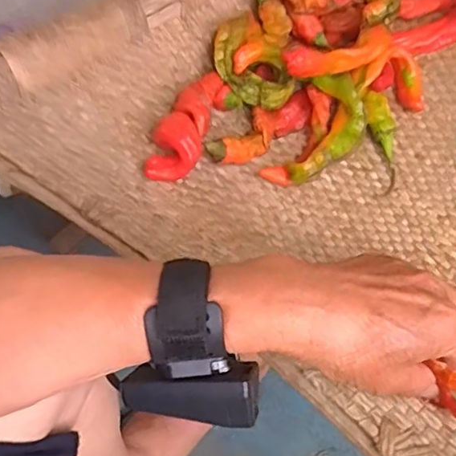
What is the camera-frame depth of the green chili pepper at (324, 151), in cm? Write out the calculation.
Opposite edges: (350, 74), (285, 185)
Actual span across the line of sight ≈ 10.2 cm
Span in the image = √((350 − 285)² + (185 − 74)²) = 129 px
Focal length ≈ 590 px
Distance from the camera = focal length × actual span / span in the image = 590 × 10.2 / 129 = 46.7 cm
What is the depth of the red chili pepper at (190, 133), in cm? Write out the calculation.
Opposite edges: (211, 71), (159, 181)
Actual span across the line of sight ≈ 9.2 cm
Span in the image = √((211 − 159)² + (181 − 71)²) = 122 px
Distance from the camera = focal length × actual span / span in the image = 590 × 9.2 / 122 = 44.5 cm
